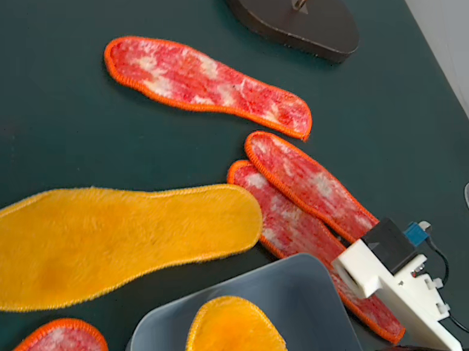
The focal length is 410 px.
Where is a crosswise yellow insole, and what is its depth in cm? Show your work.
Location: (68, 243)
Edges: (88, 188), (119, 286)
Apparent span = sqrt((119 - 88)**2 + (286 - 188)**2) = 103 px
True span ~ 7.3 cm
Distance = focal length * true span / apparent span = 410 * 7.3 / 103 = 29.1 cm
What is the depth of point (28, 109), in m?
0.32
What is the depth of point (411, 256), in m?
0.25
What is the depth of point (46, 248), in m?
0.28
